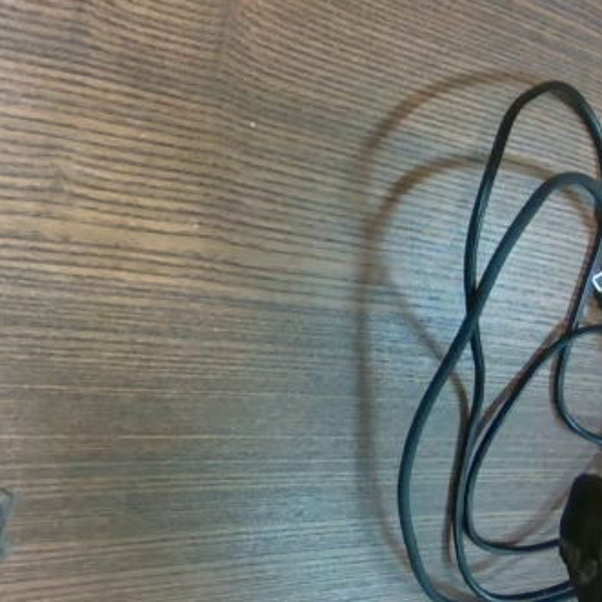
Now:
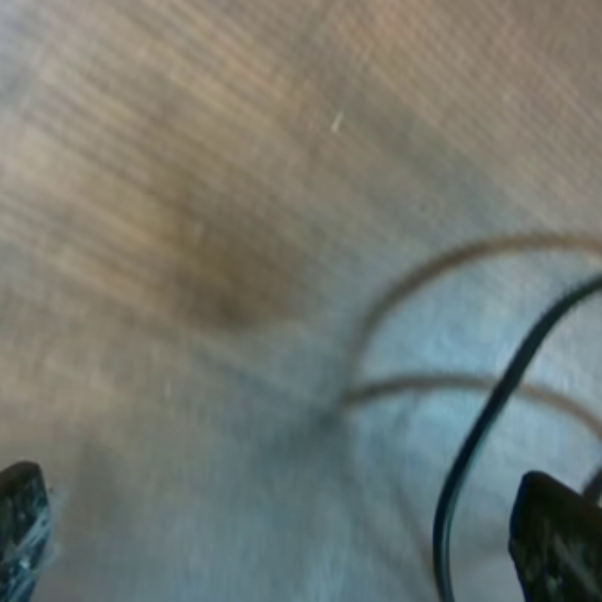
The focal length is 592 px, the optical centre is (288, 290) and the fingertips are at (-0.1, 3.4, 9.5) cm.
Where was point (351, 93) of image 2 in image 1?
[255, 99]
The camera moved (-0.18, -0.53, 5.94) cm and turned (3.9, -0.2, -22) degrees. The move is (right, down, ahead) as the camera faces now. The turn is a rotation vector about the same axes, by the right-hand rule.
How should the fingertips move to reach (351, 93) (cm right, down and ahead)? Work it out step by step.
Match in image 1: (255, 99)
Lens distortion: small
With the camera's turn undone = (255, 99) rotated by (-3.9, 0.2, 22) degrees = (323, 144)
Parallax in y = 144 - 93 = 51 px
Pixels from centre = 144 - 290 = -146 px
Depth = (focal length · move down - pixels from centre · move ahead) / parallax = (592 · (-0.53) - (-146) · 5.94) / 51 = (-313.76 - (-867.24)) / 51 = 553.48 / 51 = 10.9 cm
Right of the camera = (x - centre x) · depth / focal length = (351 - 288) · 10.9 / 592 = 1.2 cm
Down from the camera = (y - centre y) · depth / focal length = (93 - 290) · 10.9 / 592 = -3.6 cm
Offset = (right, down, depth) - fingertips = (1.2, -3.6, 10.9) - (-0.1, 3.4, 9.5) = (1.3, -7.0, 1.4) cm
Between the fingers? no
